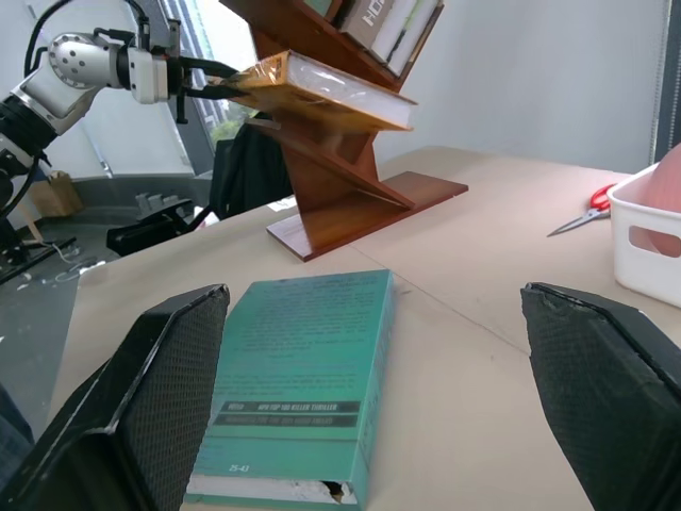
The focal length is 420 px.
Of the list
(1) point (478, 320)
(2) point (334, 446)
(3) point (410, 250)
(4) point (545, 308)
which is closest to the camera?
(4) point (545, 308)

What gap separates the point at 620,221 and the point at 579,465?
1.055 ft

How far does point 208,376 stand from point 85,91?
51.3cm

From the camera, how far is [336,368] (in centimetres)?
31.9

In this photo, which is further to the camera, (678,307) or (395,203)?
(395,203)

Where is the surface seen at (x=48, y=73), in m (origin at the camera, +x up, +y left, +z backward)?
(0.198, 0.315, -0.457)

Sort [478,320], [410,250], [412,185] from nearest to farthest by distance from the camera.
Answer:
1. [478,320]
2. [410,250]
3. [412,185]

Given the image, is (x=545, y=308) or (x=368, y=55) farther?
(x=368, y=55)

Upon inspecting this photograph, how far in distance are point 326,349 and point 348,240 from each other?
0.864 ft

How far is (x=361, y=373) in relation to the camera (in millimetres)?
308

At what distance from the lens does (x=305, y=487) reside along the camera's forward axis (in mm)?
247

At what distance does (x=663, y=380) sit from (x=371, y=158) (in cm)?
62.8

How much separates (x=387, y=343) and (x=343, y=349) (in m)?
0.048

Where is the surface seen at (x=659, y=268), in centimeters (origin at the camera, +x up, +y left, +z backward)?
(-1.1, -24.6, -31.5)

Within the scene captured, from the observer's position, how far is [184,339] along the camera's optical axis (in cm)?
7.7

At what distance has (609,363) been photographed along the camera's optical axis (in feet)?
0.223

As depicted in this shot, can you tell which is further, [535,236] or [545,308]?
[535,236]

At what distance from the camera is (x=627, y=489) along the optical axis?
6.4 cm

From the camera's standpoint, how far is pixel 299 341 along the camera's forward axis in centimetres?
36.0

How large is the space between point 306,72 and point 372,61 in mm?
162

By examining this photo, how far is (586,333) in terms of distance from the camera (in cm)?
7.4

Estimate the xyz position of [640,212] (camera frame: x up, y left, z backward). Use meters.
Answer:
(0.032, -0.233, -0.317)

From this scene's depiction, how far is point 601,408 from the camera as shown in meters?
0.069
